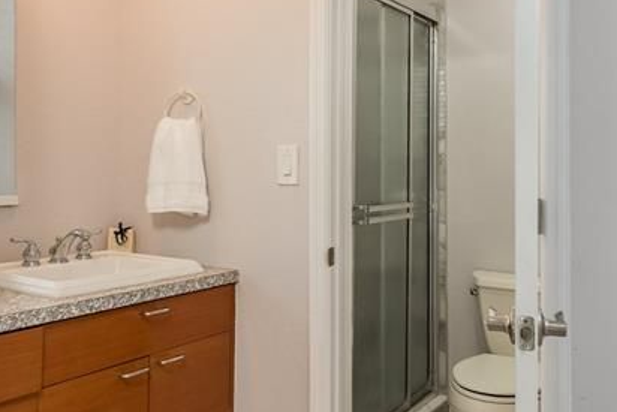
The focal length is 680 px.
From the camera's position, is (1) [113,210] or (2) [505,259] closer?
(1) [113,210]

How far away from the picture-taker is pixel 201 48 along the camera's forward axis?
232 cm

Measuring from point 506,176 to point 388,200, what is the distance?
1.82 ft

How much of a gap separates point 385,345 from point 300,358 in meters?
0.87

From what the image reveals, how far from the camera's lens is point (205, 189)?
2312mm

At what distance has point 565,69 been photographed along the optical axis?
5.48 ft

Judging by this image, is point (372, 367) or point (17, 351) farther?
point (372, 367)

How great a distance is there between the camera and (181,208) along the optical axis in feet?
7.47

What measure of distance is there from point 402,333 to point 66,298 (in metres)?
1.73

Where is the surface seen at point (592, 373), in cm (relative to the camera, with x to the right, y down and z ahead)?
(69, 40, 172)

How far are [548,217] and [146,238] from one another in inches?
56.5

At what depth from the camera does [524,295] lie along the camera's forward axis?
1.28 metres

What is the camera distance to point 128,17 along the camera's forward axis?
250 centimetres

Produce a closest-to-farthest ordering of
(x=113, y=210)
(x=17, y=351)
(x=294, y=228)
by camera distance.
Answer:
(x=17, y=351) → (x=294, y=228) → (x=113, y=210)

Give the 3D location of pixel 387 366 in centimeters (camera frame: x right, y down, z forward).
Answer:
(33, 68, 297)

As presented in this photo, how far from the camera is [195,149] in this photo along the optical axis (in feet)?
7.52

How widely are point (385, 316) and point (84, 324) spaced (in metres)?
1.52

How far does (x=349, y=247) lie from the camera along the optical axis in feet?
7.13

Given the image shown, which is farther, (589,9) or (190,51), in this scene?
(190,51)

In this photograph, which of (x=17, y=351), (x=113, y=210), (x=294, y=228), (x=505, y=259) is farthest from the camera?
(x=505, y=259)

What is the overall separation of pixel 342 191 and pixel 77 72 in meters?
1.07

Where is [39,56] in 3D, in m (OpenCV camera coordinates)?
(-0.93, -0.52, 2.25)

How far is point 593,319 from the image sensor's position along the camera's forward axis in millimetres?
1706
